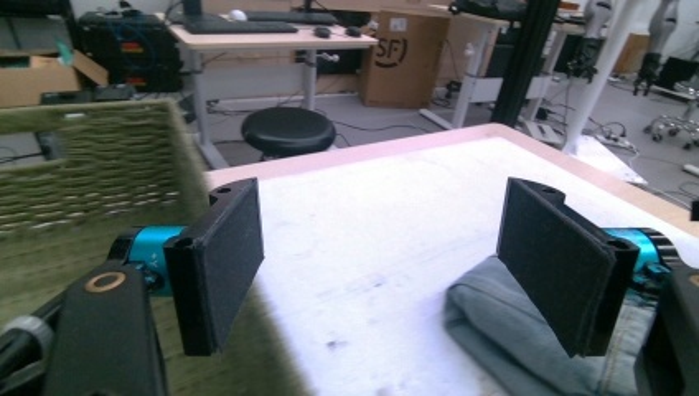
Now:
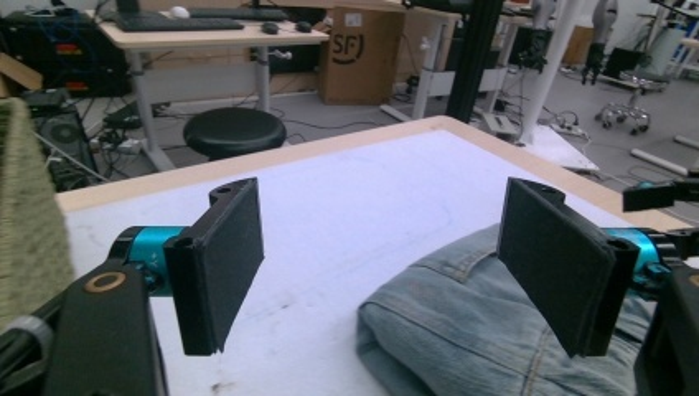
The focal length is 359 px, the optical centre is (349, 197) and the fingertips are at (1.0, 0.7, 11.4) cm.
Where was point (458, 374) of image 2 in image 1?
[546, 345]
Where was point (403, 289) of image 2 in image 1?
[490, 274]
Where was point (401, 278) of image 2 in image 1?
[485, 265]
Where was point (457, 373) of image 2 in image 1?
[545, 344]
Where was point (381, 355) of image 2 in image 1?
[469, 330]
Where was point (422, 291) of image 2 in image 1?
[506, 277]
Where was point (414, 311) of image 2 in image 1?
[502, 292]
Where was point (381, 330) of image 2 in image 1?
[473, 308]
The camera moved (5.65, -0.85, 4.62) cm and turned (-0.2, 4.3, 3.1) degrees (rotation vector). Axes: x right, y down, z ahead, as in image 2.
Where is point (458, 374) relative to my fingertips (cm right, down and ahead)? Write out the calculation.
Same point in image 1: (546, 345)
Lens distortion: small
Corrected for the turn = (546, 345) rotated by (0.2, -4.3, -3.1) degrees = (519, 328)
Shift in x = 519 - 458 = 61 px
Pixels from centre = 519 - 349 = 170 px
Depth = (focal length × move right - pixels from centre × move ahead) / shift = (359 × 5.65 - 170 × 4.62) / 61 = (2028.35 - 785.4) / 61 = 1242.95 / 61 = 20.4 cm
Right of the camera = (x - centre x) × depth / focal length = (458 - 349) × 20.4 / 359 = 6.2 cm
Down from the camera = (y - centre y) × depth / focal length = (374 - 197) × 20.4 / 359 = 10.1 cm
From the fingertips = (right, down, depth) - fingertips = (6.2, 10.1, 20.4) - (1.0, 0.7, 11.4) = (5.2, 9.4, 9.0) cm
Between the fingers? no
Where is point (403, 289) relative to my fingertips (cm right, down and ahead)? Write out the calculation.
Same point in image 1: (490, 274)
Lens distortion: small
Corrected for the turn = (490, 274) rotated by (0.2, -4.3, -3.1) degrees = (463, 264)
Shift in x = 463 - 403 = 60 px
Pixels from centre = 463 - 349 = 114 px
Depth = (focal length × move right - pixels from centre × move ahead) / shift = (359 × 5.65 - 114 × 4.62) / 60 = (2028.35 - 526.68) / 60 = 1501.67 / 60 = 25.0 cm
Right of the camera = (x - centre x) × depth / focal length = (403 - 349) × 25.0 / 359 = 3.8 cm
Down from the camera = (y - centre y) × depth / focal length = (289 - 197) × 25.0 / 359 = 6.4 cm
From the fingertips = (right, down, depth) - fingertips = (3.8, 6.4, 25.0) - (1.0, 0.7, 11.4) = (2.8, 5.7, 13.6) cm
Between the fingers? no
